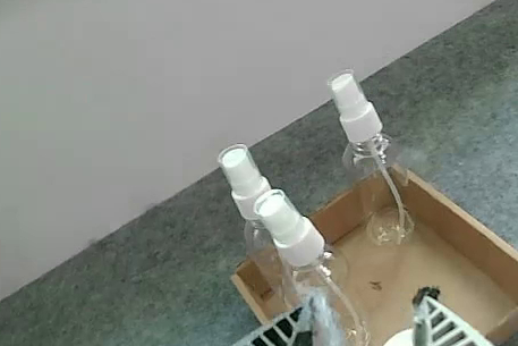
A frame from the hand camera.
Is the pixel column number of the cardboard box at <494, 289> higher than that of the image's centre column?
Yes
Does a band rising from the image's bottom edge touch the white cap at <362, 123> before it touches the cylindrical cap at <298, 239>?
No
